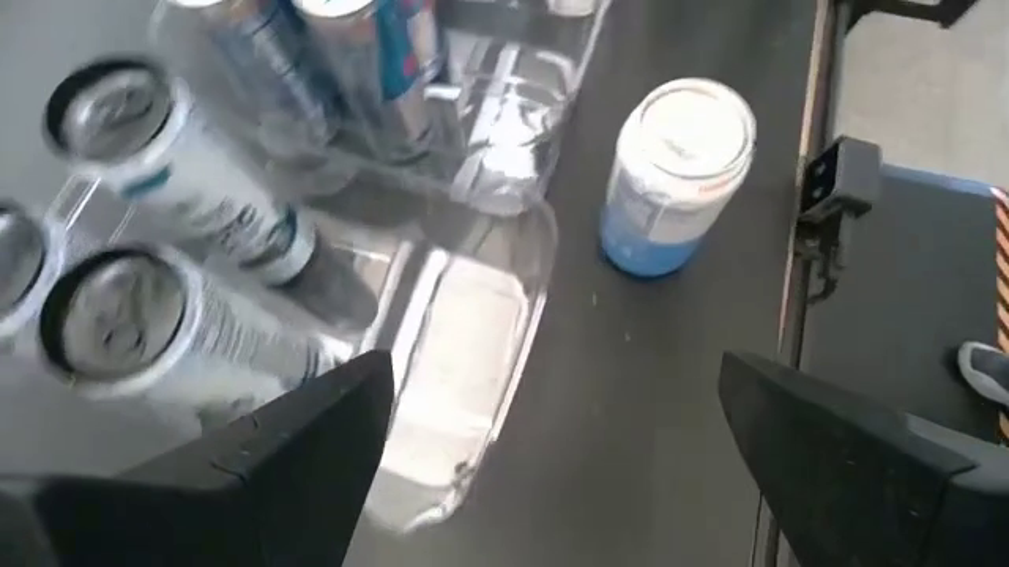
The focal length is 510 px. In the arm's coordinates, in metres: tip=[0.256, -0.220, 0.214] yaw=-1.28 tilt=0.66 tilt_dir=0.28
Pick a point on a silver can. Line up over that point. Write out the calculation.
Silver can: pixel (152, 337)
Where the gripper would land: (522, 428)
Error right in the image ≈ -0.141 m
Error up in the image ≈ 0.025 m
Image right, in the arm's axes = (cos(yaw), sin(yaw)) = (cos(-1.28), sin(-1.28)) = (0.287, -0.958)
Image up, in the arm's axes = (-sin(yaw), cos(yaw)) = (0.958, 0.287)
Move = error right × image right + error up × image up = -0.141 × (0.287, -0.958) + 0.025 × (0.958, 0.287) = (-0.017, 0.142) m
Goal = tip + move = (0.256, -0.220) + (-0.017, 0.142) = (0.239, -0.078) m
Distance to move = √((-0.017)² + 0.142²) = 0.143 m
Already lined up (within 0.02 m)? 0.143 ≥ 0.02, so no
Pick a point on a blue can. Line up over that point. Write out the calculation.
Blue can: pixel (358, 25)
Where the gripper would land: (522, 428)
Error right in the image ≈ -0.087 m
Error up in the image ≈ 0.196 m
Image right, in the arm's axes = (cos(yaw), sin(yaw)) = (cos(-1.28), sin(-1.28)) = (0.287, -0.958)
Image up, in the arm's axes = (-sin(yaw), cos(yaw)) = (0.958, 0.287)
Move = error right × image right + error up × image up = -0.087 × (0.287, -0.958) + 0.196 × (0.958, 0.287) = (0.163, 0.140) m
Goal = tip + move = (0.256, -0.220) + (0.163, 0.140) = (0.419, -0.080) m
Distance to move = √(0.163² + 0.140²) = 0.215 m
Already lined up (within 0.02 m)? 0.215 ≥ 0.02, so no
